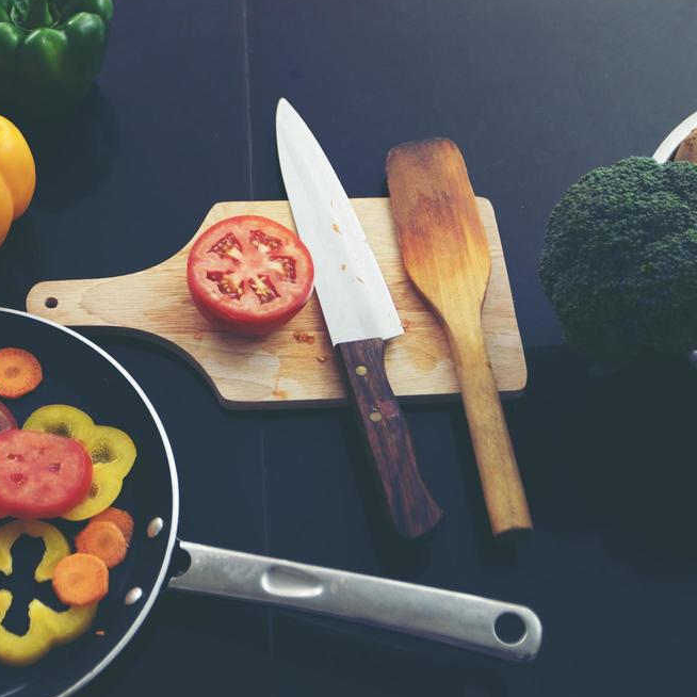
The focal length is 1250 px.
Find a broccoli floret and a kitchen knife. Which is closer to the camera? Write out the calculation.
Broccoli floret: at (643, 260), depth ≈ 57.0 cm
Kitchen knife: at (354, 318), depth ≈ 64.4 cm
Depths: 57.0 < 64.4
Answer: broccoli floret
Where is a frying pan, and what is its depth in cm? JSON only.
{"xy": [133, 581], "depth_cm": 58.7}
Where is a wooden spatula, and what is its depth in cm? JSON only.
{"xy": [457, 302], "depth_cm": 65.1}
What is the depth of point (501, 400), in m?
0.650
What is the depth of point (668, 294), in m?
0.564
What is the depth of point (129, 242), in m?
0.695
